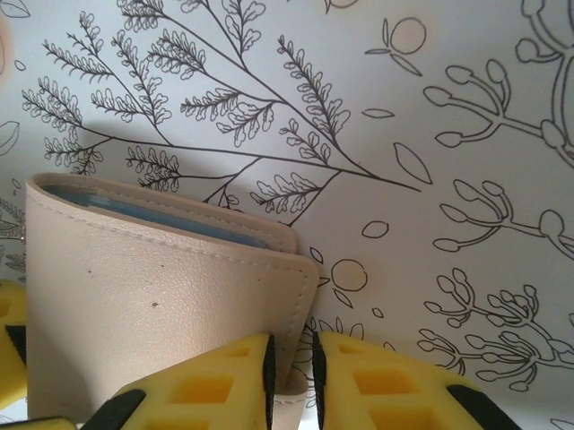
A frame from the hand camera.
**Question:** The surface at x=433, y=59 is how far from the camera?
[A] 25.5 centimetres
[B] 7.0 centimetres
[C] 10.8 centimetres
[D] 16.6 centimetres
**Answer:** B

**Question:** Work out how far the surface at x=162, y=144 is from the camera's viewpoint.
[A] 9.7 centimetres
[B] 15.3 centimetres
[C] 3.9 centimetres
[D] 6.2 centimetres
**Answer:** A

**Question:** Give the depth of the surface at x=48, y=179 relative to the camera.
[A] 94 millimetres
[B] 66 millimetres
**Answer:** A

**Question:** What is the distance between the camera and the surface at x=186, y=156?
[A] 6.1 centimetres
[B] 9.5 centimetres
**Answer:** B

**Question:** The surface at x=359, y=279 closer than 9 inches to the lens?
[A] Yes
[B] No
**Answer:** A

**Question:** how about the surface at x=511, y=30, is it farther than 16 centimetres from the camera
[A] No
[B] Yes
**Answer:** A

